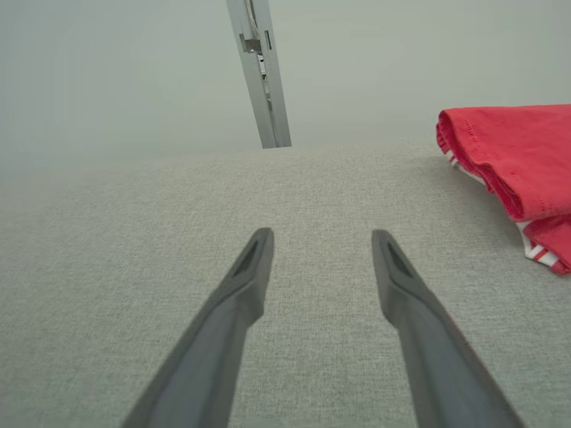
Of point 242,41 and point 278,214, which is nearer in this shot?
point 278,214

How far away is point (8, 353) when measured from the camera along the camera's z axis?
0.725 ft

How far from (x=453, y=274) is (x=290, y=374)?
129mm

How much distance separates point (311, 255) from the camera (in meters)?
0.235

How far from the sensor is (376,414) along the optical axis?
0.147 meters

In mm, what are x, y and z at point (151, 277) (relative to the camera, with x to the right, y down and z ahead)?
(-109, 52, 249)

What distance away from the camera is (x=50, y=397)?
190mm

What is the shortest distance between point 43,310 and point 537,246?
0.384 meters

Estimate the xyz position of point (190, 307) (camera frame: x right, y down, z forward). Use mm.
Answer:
(-69, 67, 219)

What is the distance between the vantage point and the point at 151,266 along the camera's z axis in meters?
0.261

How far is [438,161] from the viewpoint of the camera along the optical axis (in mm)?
324

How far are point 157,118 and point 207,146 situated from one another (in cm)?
13.5

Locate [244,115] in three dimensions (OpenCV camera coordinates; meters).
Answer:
(-0.099, -0.239, 0.721)

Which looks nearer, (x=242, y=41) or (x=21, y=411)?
(x=21, y=411)

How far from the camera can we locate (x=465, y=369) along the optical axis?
5.9 centimetres

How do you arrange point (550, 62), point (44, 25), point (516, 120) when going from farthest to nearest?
point (44, 25) → point (550, 62) → point (516, 120)

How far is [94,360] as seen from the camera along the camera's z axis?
0.203m

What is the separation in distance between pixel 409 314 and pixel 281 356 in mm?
123

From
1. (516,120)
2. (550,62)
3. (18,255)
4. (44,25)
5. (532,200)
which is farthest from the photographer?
(44,25)

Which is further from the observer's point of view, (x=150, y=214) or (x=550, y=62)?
(x=550, y=62)

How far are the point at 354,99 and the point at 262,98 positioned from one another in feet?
0.702

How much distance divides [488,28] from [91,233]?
766mm

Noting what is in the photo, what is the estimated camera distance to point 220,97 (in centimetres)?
70.3
